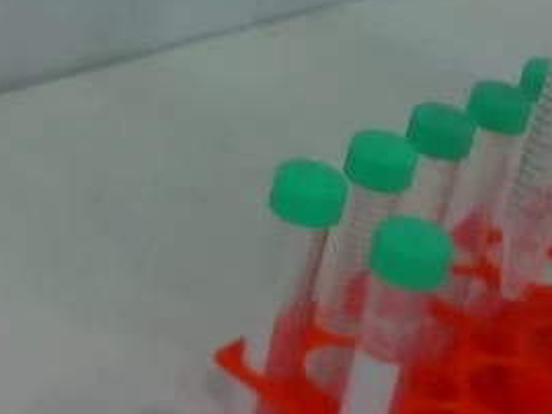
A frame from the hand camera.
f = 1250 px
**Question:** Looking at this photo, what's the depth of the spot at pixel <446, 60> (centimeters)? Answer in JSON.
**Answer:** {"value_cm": 77.6}

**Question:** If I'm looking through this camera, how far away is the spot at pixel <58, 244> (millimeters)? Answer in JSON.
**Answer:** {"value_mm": 517}

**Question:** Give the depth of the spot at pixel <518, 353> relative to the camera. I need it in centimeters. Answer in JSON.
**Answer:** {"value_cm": 42.5}

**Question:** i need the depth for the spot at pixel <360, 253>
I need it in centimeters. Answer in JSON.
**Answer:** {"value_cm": 39.5}

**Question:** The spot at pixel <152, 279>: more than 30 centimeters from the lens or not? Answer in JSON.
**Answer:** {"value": true}

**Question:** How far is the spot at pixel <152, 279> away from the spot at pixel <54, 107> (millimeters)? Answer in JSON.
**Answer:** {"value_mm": 148}

